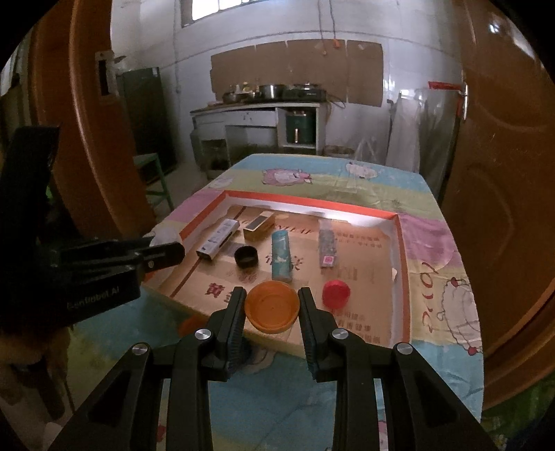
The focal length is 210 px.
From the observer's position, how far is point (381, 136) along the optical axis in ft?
5.489

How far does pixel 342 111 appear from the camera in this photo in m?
1.671

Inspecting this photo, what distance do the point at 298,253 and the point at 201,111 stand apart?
1943 mm

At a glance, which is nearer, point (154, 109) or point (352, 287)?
point (352, 287)

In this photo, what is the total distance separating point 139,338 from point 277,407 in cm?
16.7

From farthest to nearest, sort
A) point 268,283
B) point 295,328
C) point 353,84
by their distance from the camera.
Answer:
point 353,84 > point 295,328 > point 268,283

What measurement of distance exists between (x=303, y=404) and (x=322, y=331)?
0.120 meters

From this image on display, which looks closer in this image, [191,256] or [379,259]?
[379,259]

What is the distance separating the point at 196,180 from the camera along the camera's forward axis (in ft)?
7.059

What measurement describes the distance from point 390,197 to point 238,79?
2206mm

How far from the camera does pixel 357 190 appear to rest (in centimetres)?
41.7

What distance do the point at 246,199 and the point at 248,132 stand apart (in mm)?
1842

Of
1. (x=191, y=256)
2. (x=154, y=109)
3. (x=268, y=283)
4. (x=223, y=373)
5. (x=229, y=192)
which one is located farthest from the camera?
(x=154, y=109)

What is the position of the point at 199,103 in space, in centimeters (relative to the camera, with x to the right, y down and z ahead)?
(-89.6, -161.9, 210.4)

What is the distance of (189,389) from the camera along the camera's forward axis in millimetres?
47

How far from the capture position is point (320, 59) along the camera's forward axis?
1426 mm

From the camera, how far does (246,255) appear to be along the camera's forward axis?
0.276 metres

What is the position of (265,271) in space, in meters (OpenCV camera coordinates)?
(-0.009, 0.041, 0.261)

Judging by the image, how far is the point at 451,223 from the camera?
28.60 inches

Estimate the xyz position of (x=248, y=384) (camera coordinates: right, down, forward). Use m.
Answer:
(-0.022, 0.130, 0.159)

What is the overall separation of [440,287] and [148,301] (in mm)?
381

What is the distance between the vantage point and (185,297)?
23.8 cm

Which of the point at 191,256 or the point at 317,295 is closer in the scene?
the point at 317,295
